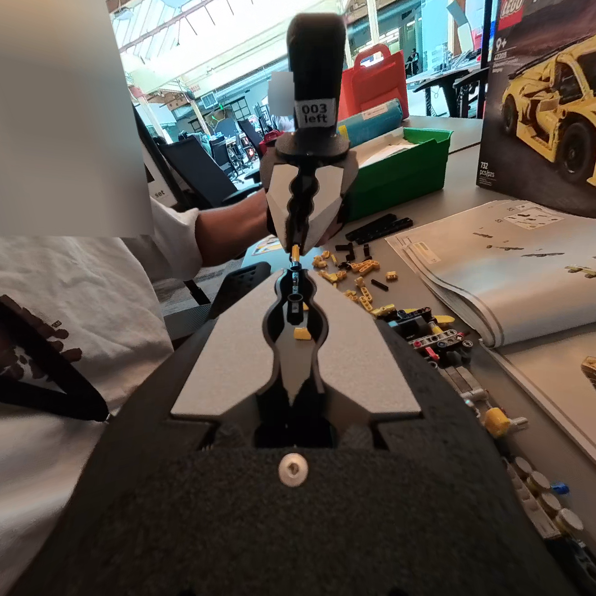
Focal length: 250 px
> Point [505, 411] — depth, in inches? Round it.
Roughly 7 in
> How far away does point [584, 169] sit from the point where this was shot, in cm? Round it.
Roughly 30 cm
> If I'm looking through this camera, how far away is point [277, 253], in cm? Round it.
Roughly 54 cm
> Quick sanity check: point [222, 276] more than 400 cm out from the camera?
No
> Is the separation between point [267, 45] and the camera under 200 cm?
No
